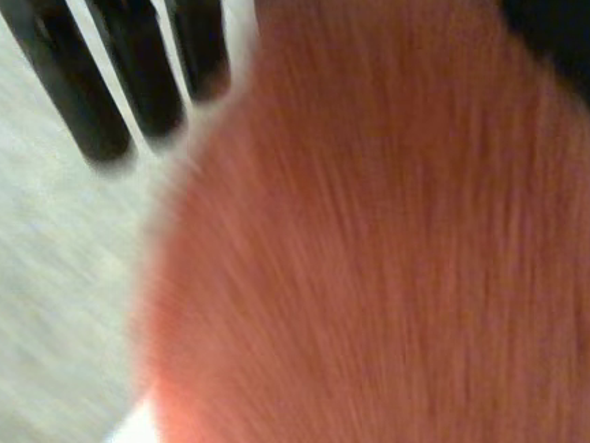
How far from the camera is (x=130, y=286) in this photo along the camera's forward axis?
2.336 ft

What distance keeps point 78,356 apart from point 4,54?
0.406 metres

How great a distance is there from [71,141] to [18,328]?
25.3 cm

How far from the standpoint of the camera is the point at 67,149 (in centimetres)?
70.6

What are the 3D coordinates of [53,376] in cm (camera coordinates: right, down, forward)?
(-28.7, 18.5, 63.0)

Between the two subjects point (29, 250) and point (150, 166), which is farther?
point (150, 166)

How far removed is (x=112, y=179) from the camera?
733 millimetres

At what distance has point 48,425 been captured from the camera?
2.015 feet

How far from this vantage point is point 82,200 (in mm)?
702

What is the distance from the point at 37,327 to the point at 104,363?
93 millimetres

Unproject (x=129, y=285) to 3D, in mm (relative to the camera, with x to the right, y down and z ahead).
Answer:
(-222, 85, 711)

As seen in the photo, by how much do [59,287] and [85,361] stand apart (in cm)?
9.7

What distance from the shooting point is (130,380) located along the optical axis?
0.682 meters

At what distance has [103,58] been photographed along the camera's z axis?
76.5 centimetres

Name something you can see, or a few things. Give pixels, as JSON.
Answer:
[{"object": "orange cloth", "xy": [425, 285]}]

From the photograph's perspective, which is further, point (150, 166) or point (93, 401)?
point (150, 166)

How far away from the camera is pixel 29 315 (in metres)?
0.631
